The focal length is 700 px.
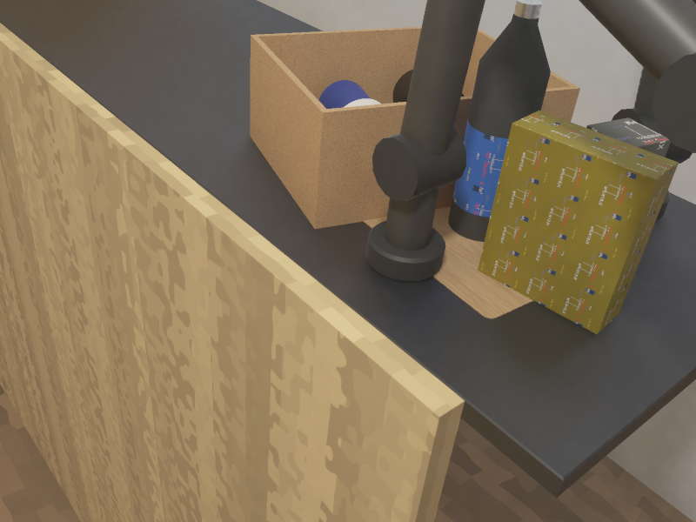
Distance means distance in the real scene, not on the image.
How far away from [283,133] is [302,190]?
0.098 meters

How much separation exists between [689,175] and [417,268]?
715 mm

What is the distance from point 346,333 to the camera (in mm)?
419

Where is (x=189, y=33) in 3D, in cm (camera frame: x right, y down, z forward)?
(-35.8, -51.3, 158.3)

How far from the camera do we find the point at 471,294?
865 mm

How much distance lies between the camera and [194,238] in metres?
0.540

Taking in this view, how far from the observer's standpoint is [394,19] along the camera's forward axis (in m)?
1.742

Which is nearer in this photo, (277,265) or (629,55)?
(277,265)

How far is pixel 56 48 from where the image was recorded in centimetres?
143.7

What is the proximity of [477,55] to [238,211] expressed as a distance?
1.729 feet

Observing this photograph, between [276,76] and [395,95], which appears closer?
[276,76]

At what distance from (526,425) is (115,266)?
0.443 meters

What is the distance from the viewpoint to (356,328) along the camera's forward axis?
1.391ft

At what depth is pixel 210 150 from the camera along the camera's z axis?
1125mm

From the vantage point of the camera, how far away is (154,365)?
28.25 inches

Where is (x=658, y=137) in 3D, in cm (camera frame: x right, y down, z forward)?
(35.9, -14.3, 81.2)

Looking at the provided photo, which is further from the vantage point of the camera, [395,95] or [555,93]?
[395,95]

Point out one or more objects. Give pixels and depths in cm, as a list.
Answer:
- bottle [493,113]: 86.6 cm
- box [572,217]: 78.3 cm
